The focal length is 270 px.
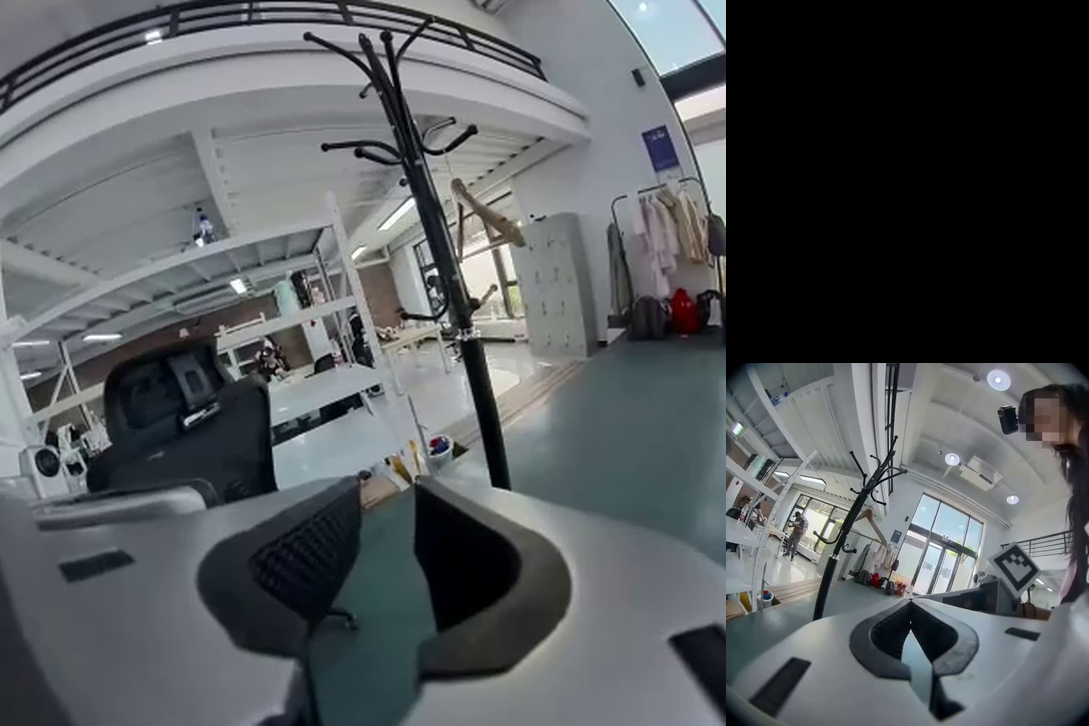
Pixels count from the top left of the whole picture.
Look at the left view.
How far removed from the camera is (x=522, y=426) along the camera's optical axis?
177.6 cm

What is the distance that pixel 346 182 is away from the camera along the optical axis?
116.01 inches

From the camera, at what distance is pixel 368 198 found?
3.449 metres

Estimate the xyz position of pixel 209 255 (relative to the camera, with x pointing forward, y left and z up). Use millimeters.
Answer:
(1156, 755, 514)

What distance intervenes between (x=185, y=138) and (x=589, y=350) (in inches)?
182.93

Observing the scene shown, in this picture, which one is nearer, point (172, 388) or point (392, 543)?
point (172, 388)

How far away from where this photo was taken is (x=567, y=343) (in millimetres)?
2968

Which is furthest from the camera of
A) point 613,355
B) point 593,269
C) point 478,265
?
point 478,265

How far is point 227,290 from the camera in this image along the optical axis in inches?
168.53

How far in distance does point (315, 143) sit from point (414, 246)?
9.216 feet

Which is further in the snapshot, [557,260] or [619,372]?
[557,260]

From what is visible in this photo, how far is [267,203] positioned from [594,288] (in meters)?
4.305

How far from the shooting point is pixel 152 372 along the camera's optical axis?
1.671ft

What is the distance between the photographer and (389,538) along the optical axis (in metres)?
1.251

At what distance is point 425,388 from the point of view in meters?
3.829

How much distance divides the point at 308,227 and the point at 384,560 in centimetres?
167.7

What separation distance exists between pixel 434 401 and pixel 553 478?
2.070 metres

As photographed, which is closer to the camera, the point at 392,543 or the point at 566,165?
the point at 392,543

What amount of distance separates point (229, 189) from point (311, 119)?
1151mm

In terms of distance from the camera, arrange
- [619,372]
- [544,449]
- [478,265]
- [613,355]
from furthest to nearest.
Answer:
[478,265] > [613,355] > [619,372] > [544,449]

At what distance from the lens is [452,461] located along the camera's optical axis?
5.484ft

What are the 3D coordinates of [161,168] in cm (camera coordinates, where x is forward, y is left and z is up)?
(153.6, 161.8, 149.1)

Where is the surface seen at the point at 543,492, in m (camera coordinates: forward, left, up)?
(1.122, -0.905, -0.673)
